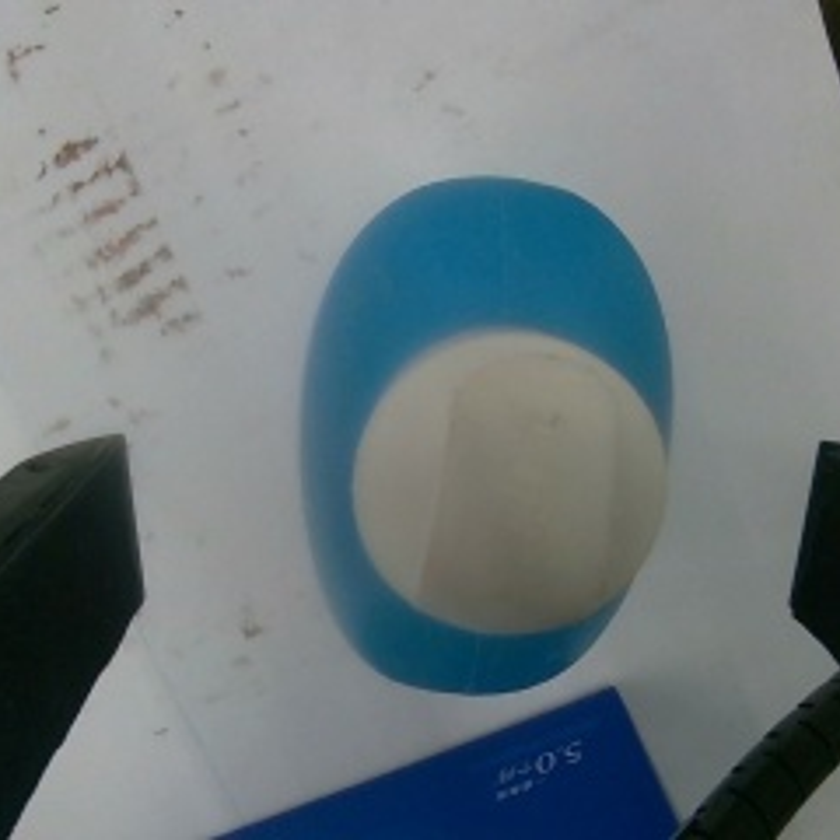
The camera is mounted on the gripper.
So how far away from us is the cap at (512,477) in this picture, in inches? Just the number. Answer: 2.8
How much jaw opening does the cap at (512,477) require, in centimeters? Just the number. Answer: 3.2
